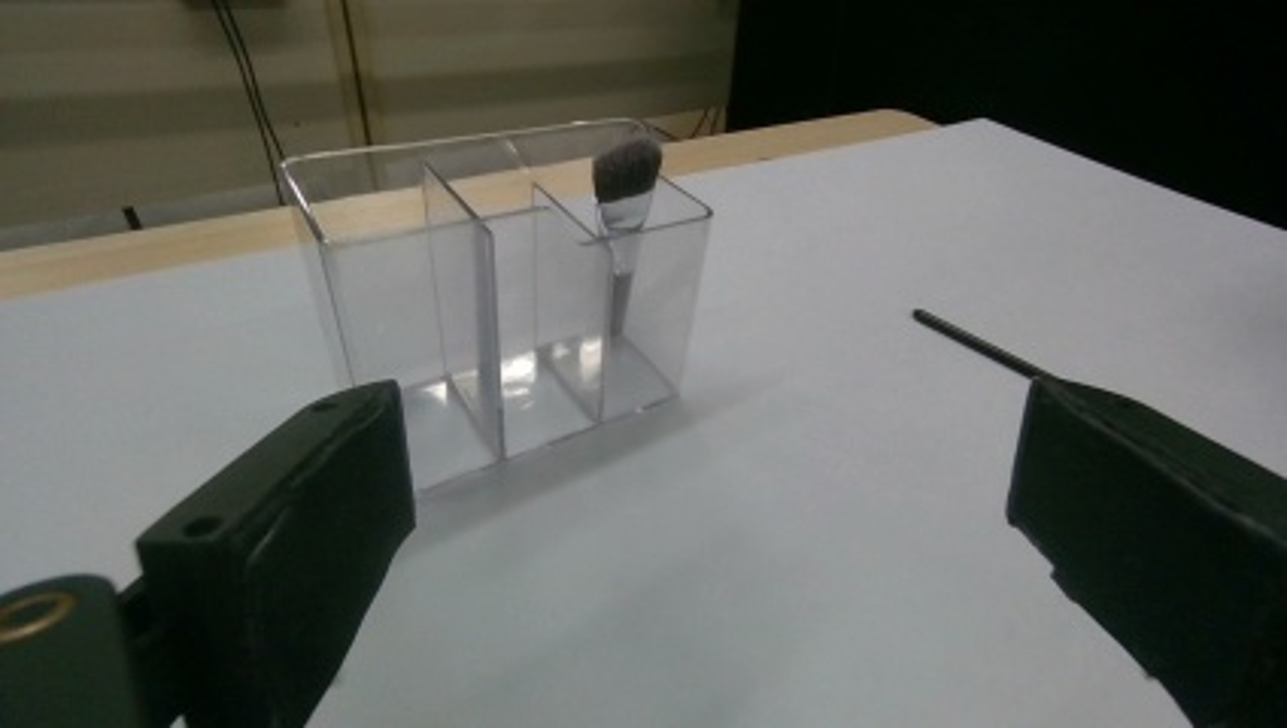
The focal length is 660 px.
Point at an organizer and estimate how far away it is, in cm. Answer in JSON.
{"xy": [481, 274], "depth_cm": 19.0}
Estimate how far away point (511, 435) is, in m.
0.237
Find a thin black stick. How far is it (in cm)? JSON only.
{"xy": [957, 335], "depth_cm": 33.7}
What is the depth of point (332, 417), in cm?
7.7
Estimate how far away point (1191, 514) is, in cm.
6.6
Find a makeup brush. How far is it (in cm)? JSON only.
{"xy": [626, 165], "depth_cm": 18.2}
